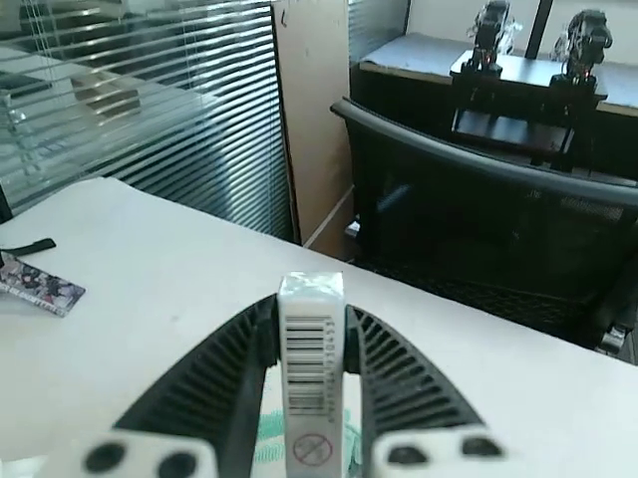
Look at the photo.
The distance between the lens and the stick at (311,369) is 12.8 centimeters.
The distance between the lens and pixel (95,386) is 46.8 centimeters.
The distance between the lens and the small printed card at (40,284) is 55.8 centimeters.
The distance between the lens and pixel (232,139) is 120.9 centimeters.
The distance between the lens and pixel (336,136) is 148.8 centimeters.
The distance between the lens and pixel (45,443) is 41.5 centimeters.
